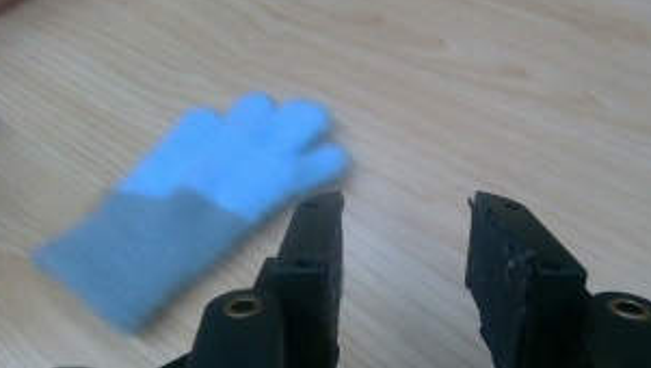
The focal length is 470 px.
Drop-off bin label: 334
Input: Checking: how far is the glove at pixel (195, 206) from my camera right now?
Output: roughly 7.7 in
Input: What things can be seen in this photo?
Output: A glove, black gripper jaws, a wood-grain surface
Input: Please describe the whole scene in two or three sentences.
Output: A knitted glove in bright blue with a grey-blue cuff lies flat on a light wood-grain surface, looking slightly blurry. Two black gripper jaws reach in from the bottom of the view, open and empty.
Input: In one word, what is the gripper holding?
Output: Nothing
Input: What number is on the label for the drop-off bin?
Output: 334
